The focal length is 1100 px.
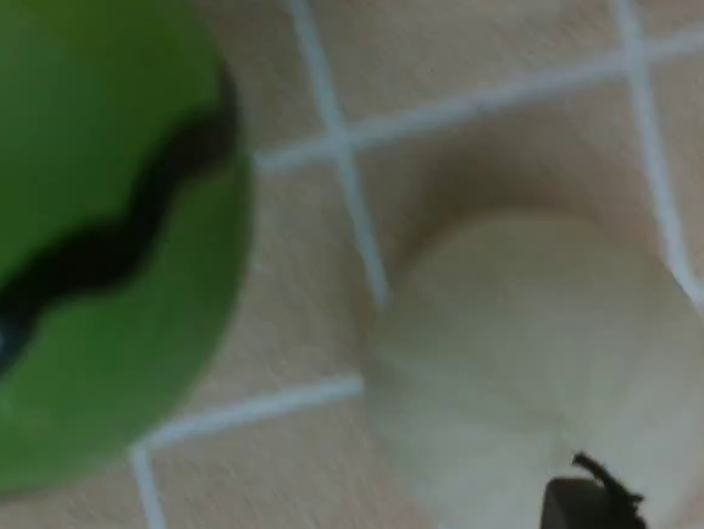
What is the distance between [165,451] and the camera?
0.187 meters

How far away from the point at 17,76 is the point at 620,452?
0.388ft

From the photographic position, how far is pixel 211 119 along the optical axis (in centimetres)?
12.6

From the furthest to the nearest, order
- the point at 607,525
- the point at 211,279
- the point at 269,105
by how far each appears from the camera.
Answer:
the point at 269,105 > the point at 211,279 > the point at 607,525

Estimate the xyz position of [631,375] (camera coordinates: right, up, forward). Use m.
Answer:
(0.046, -0.018, 0.185)

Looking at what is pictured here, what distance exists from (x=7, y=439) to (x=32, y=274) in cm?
2.0

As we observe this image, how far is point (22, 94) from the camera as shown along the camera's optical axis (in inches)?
4.27

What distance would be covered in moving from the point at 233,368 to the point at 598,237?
0.209 ft

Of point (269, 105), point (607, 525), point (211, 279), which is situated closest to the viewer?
point (607, 525)

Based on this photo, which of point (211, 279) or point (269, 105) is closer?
point (211, 279)

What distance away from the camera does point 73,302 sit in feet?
0.374

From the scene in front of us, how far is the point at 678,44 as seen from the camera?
177 mm

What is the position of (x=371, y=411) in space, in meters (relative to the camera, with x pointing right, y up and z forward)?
(0.003, -0.024, 0.183)

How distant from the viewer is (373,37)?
0.576 ft

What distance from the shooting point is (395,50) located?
6.92 inches

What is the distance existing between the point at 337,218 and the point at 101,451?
0.066 metres

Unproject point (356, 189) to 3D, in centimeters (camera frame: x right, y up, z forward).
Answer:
(0.1, 1.2, 18.0)

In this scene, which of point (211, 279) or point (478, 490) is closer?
point (211, 279)

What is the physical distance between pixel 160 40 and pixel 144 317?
0.030 metres

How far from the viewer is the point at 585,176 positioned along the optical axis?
180 mm

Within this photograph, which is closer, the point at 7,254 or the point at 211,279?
the point at 7,254

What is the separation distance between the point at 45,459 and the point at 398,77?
0.086m

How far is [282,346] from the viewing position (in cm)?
18.4
